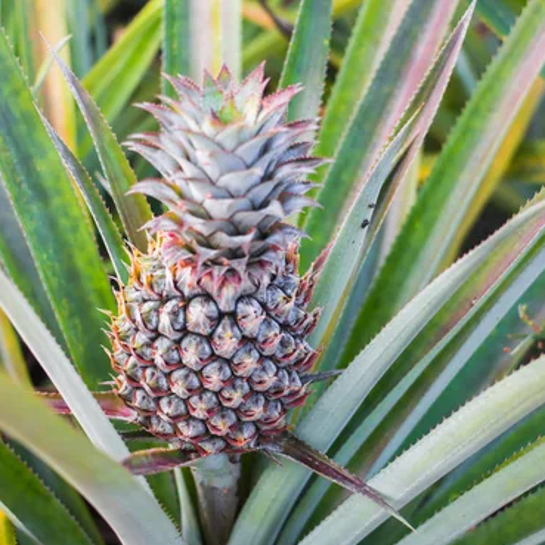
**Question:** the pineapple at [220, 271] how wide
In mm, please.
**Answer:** 101 mm

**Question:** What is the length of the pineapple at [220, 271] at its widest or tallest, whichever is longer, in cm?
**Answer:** About 21.4 cm, I think.

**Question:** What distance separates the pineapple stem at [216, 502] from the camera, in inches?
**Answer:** Close to 28.4 in.

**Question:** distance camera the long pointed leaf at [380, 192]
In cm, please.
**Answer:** 71.6 cm, roughly.

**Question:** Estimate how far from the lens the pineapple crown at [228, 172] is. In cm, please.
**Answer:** I'd say 62.0 cm.

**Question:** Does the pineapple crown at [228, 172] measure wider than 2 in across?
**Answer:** Yes.

